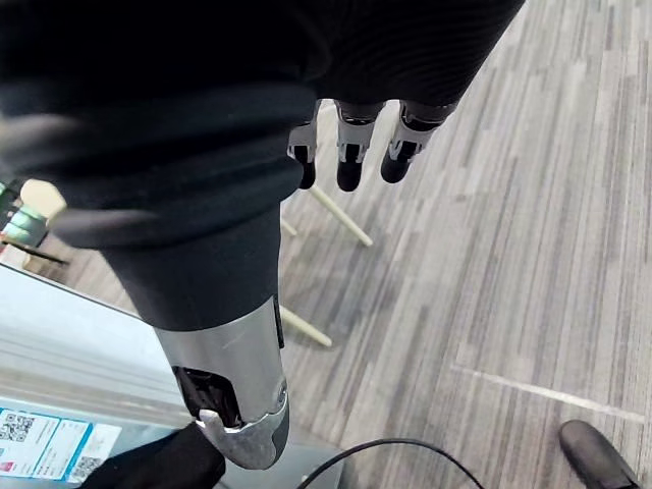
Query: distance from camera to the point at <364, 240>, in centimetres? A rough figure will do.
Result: roughly 103 centimetres
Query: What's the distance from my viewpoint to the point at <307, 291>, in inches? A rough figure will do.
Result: roughly 44 inches
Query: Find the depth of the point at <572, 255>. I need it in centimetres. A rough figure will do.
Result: roughly 68 centimetres
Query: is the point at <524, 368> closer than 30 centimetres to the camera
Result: no
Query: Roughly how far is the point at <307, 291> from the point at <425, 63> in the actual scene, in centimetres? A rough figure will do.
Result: roughly 104 centimetres
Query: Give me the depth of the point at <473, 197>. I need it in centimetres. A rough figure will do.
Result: roughly 90 centimetres
